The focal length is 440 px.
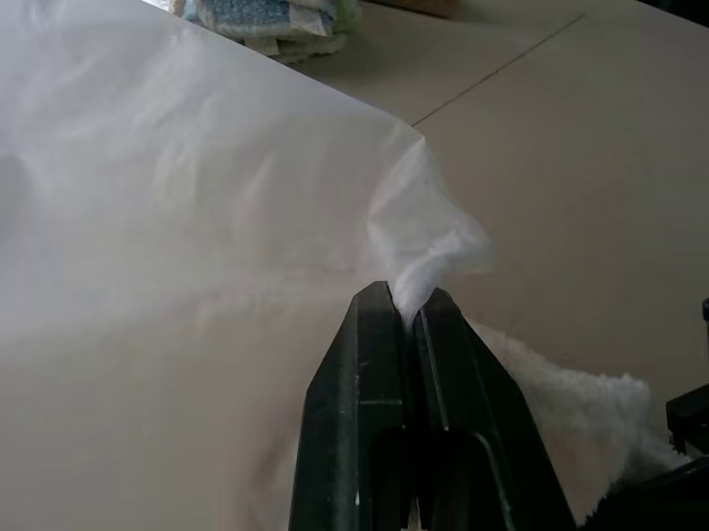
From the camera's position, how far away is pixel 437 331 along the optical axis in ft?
0.234

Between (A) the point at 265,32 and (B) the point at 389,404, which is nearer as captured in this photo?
(B) the point at 389,404

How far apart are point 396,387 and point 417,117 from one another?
0.267 m

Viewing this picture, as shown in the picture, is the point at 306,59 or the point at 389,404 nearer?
the point at 389,404

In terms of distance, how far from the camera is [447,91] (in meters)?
0.324

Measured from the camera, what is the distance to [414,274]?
8.0cm

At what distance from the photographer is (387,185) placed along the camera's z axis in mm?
125

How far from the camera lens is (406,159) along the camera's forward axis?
12.8 centimetres

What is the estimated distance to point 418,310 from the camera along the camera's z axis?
0.250 ft

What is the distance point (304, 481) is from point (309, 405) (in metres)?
0.011

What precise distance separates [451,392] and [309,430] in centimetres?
2.0

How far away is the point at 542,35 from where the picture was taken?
0.409m

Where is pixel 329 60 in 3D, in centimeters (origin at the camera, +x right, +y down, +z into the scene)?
(-2.0, -15.7, 32.9)

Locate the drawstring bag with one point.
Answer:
(222, 199)

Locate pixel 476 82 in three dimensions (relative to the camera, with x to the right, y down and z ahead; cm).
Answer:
(9.5, -14.4, 33.8)

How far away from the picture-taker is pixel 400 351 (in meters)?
0.070

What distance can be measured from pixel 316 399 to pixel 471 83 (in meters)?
0.330
